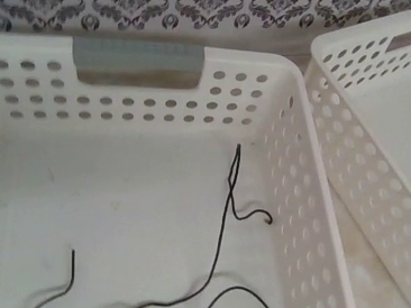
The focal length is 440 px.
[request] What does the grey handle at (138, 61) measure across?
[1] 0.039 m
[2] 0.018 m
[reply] 2
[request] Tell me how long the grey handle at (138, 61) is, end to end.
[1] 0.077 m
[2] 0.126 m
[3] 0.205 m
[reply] 1
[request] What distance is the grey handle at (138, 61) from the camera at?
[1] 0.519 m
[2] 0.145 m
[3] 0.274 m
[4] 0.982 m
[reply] 3
